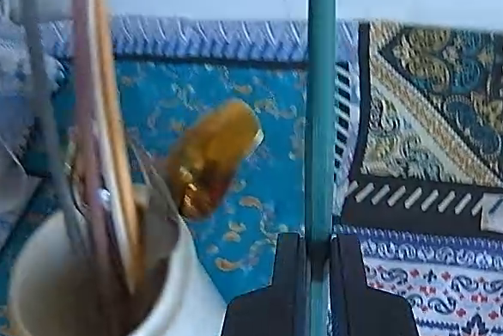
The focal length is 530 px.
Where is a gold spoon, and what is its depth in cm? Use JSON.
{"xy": [216, 160], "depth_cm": 18.5}
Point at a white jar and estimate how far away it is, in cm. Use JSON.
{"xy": [105, 314], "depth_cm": 24.1}
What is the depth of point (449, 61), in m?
0.321
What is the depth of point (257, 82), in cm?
37.2
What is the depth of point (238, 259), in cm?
30.8
